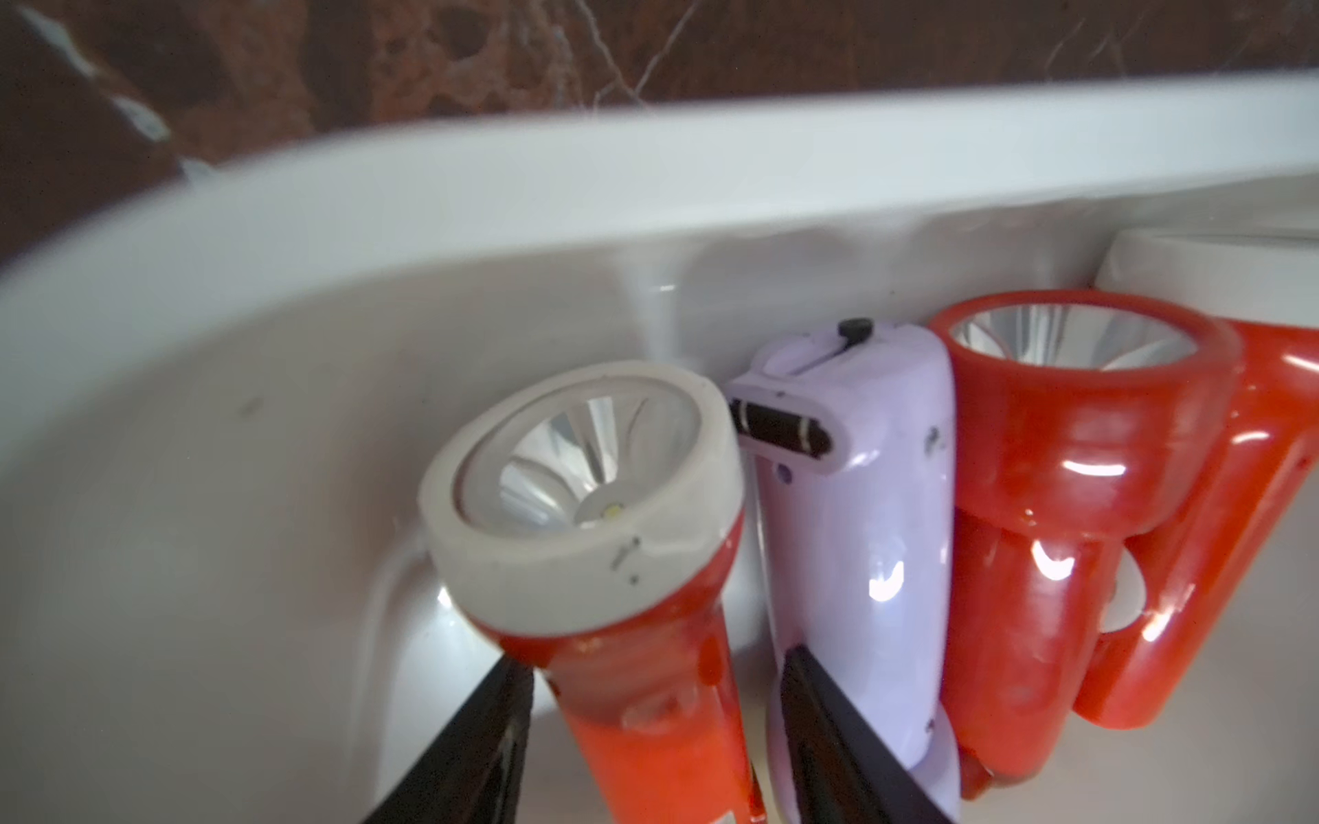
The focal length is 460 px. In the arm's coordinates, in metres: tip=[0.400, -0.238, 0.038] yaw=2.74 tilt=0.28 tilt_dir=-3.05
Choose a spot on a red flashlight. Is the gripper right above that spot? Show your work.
Red flashlight: pixel (1096, 379)
Going straight down, the gripper lands at: (657, 671)
Offset right in the picture ≈ 0.069 m
Offset up in the picture ≈ 0.058 m
Picture right, in the arm's axes = (cos(yaw), sin(yaw)) = (cos(2.74), sin(2.74)) = (-0.920, 0.391)
Picture up, in the arm's axes = (-sin(yaw), cos(yaw)) = (-0.391, -0.920)
Move = offset right × picture right + offset up × picture up = 0.069 × (-0.920, 0.391) + 0.058 × (-0.391, -0.920) = (-0.086, -0.026) m
Target = tip + move = (0.400, -0.238) + (-0.086, -0.026) = (0.314, -0.264) m
Distance to move = √((-0.086)² + (-0.026)²) = 0.090 m
Lined up (within 0.02 m)? 0.090 ≥ 0.02, so no
